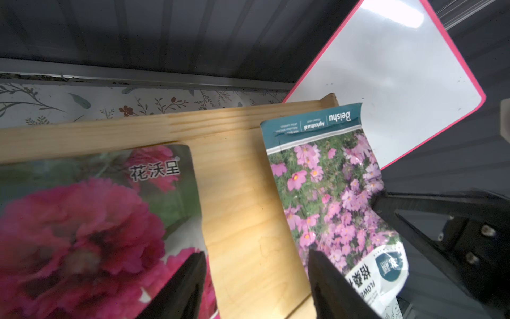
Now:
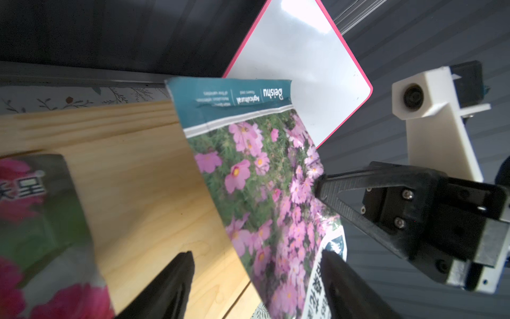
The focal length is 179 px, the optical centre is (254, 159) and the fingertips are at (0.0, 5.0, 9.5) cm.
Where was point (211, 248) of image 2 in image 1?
[283, 246]
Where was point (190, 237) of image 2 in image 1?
[267, 231]
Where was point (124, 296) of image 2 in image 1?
[218, 266]
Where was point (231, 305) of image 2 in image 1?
[296, 305]
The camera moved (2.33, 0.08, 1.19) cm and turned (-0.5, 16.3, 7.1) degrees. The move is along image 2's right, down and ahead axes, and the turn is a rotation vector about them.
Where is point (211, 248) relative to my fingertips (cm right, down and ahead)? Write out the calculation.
Match in image 1: (283, 246)
Lens distortion: small
Corrected for the turn = (283, 246) rotated by (0.5, -16.3, -7.1) degrees = (242, 242)
Shift in x = 242 - 211 = 31 px
Pixels from centre = 242 - 254 = -12 px
Depth = (focal length * move right - pixels from centre * move ahead) / shift = (179 * 2.33 - (-12) * 1.19) / 31 = (417.07 - (-14.28)) / 31 = 431.35 / 31 = 13.9 cm
Right of the camera ≈ -3.4 cm
Down from the camera ≈ 6.5 cm
Offset = (right, down, depth) - fingertips = (-3.4, 6.5, 13.9) - (0.0, 5.0, 9.5) = (-3.4, 1.5, 4.4) cm
Between the fingers? no
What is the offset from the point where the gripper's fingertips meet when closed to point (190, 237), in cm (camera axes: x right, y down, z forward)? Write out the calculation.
Match in image 1: (267, 231)
Lens distortion: small
Corrected for the turn = (267, 231) rotated by (0.5, -16.3, -7.1) degrees = (225, 231)
Shift in x = 225 - 190 = 35 px
Pixels from centre = 225 - 254 = -29 px
Depth = (focal length * move right - pixels from centre * move ahead) / shift = (179 * 2.33 - (-29) * 1.19) / 35 = (417.07 - (-34.51)) / 35 = 451.58 / 35 = 12.9 cm
Right of the camera ≈ -4.6 cm
Down from the camera ≈ 5.3 cm
Offset = (right, down, depth) - fingertips = (-4.6, 5.3, 12.9) - (0.0, 5.0, 9.5) = (-4.6, 0.3, 3.4) cm
Between the fingers? no
